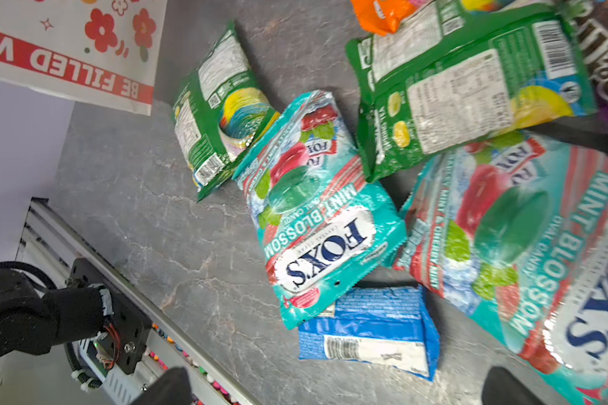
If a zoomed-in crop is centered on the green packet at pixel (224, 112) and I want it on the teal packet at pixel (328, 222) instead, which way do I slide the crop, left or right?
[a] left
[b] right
[b] right
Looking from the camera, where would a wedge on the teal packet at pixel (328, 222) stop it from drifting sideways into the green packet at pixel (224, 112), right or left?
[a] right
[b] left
[b] left
